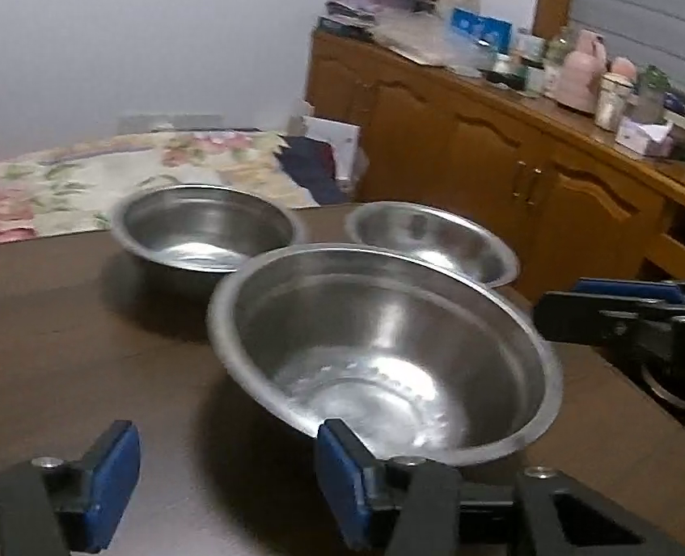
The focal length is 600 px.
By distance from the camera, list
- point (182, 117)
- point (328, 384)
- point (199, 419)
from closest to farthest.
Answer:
point (199, 419) → point (328, 384) → point (182, 117)

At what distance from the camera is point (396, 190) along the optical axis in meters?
1.993

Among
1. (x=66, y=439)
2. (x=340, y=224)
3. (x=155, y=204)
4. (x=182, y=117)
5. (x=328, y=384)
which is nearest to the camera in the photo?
(x=66, y=439)

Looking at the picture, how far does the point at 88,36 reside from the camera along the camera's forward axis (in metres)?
1.810

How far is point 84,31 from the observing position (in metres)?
1.795

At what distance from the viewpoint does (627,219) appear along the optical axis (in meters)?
1.292

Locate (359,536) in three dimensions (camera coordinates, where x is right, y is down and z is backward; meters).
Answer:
(0.004, 0.045, -0.099)

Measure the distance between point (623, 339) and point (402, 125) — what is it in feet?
5.892

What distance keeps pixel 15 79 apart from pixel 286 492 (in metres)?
1.970

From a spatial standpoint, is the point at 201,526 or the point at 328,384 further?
the point at 328,384

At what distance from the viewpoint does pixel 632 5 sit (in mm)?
1629

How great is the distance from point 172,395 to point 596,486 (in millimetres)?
243

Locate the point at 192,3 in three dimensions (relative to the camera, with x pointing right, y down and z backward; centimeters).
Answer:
(-50.0, -99.1, -195.3)

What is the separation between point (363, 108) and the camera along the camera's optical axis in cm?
207.2

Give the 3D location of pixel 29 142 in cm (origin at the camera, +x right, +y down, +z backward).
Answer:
(-107.8, -49.0, -187.1)

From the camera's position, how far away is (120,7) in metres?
1.822

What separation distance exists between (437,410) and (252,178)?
3.426ft

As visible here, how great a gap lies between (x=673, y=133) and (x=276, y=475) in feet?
4.915

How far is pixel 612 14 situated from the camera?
1.697m

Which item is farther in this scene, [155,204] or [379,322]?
[155,204]

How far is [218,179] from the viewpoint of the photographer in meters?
1.271

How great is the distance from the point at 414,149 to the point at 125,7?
3.578 feet

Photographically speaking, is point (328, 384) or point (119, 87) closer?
point (328, 384)
